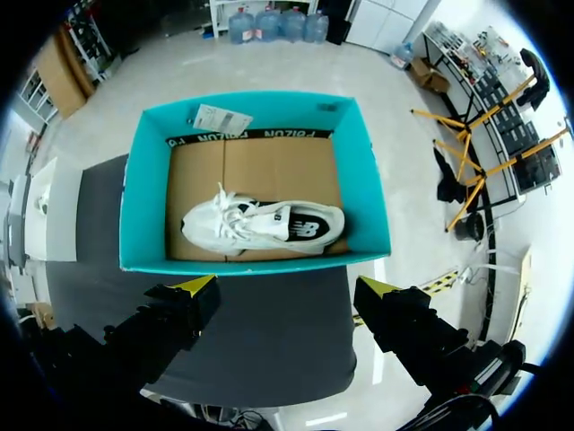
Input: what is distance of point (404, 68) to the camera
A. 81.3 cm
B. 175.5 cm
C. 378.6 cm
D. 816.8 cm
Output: B. 175.5 cm
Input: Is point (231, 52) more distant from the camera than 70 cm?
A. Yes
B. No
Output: A. Yes
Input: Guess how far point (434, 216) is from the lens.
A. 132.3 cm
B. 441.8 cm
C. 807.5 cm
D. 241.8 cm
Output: A. 132.3 cm
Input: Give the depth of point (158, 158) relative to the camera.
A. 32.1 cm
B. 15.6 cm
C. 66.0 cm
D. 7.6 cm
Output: A. 32.1 cm
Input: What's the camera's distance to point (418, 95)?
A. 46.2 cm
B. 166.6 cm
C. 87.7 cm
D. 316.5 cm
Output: B. 166.6 cm
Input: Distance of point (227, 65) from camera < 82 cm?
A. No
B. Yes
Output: A. No
